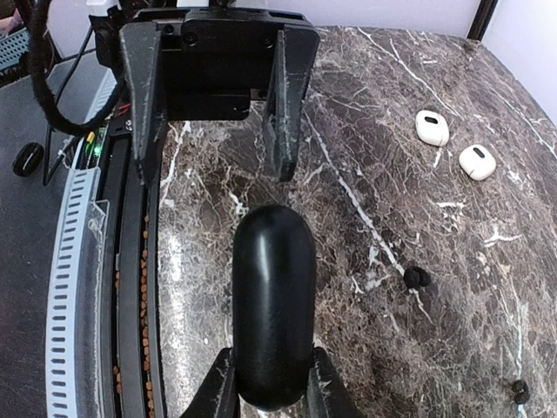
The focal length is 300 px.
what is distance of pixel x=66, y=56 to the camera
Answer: 19.0 inches
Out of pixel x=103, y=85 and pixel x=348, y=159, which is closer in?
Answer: pixel x=348, y=159
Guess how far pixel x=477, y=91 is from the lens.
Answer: 16.3 inches
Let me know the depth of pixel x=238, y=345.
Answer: 3.0 inches
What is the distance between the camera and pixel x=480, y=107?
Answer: 15.3 inches
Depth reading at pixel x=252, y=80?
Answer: 6.3 inches
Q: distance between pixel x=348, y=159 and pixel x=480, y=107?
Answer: 11.4 inches
